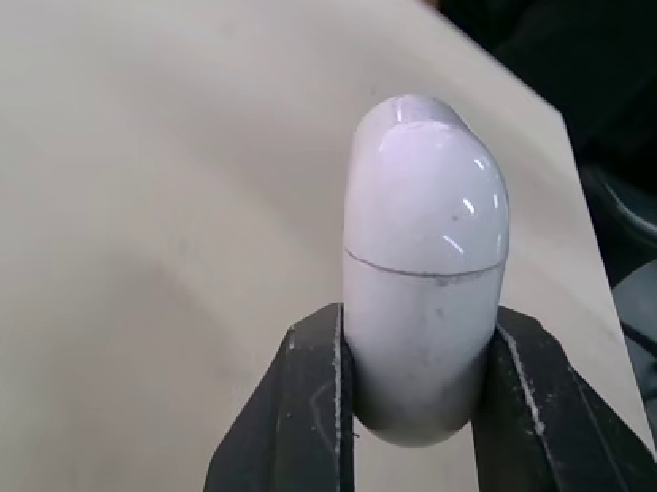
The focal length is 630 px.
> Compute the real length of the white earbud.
4.8 cm
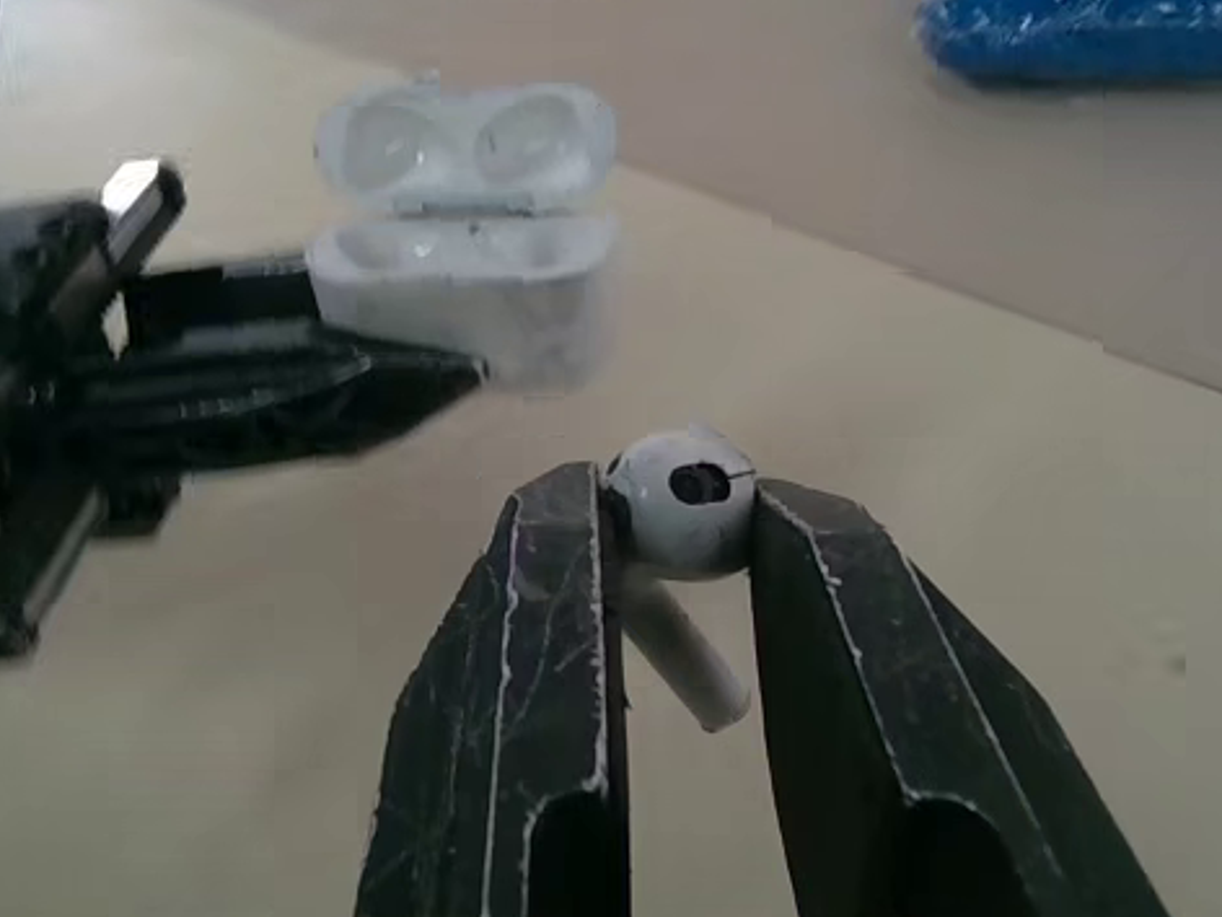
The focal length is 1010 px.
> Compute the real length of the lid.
5.1 cm
